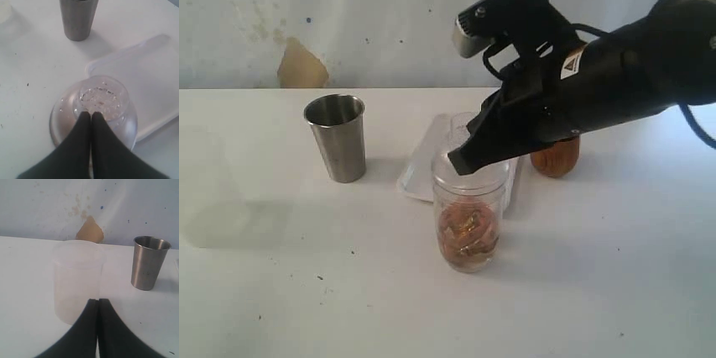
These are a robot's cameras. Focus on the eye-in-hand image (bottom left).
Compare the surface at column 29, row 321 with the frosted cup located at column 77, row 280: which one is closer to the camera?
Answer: It's the frosted cup located at column 77, row 280.
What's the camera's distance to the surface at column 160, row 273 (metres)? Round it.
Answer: Its depth is about 0.56 metres.
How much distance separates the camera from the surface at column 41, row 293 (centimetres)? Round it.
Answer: About 44 centimetres.
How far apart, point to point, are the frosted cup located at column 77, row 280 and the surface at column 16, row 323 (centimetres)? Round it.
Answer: Around 16 centimetres.
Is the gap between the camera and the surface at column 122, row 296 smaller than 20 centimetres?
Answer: No.
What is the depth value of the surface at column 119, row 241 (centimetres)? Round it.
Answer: It's roughly 80 centimetres from the lens.
